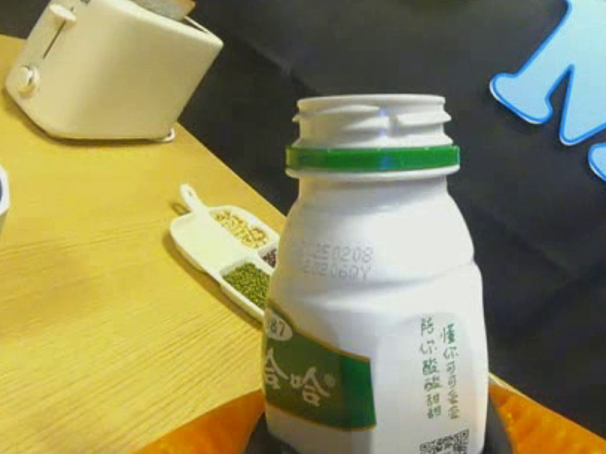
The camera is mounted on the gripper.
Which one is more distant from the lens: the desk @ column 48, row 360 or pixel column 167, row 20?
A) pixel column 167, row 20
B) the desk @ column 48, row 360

A

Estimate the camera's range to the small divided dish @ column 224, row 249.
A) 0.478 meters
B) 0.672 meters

A

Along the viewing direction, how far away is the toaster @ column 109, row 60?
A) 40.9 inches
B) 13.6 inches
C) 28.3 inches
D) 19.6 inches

D

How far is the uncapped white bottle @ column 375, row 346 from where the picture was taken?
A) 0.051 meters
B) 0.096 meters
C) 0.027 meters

B

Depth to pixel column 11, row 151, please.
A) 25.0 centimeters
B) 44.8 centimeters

B

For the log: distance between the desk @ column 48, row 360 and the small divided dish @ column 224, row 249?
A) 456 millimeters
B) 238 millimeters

B

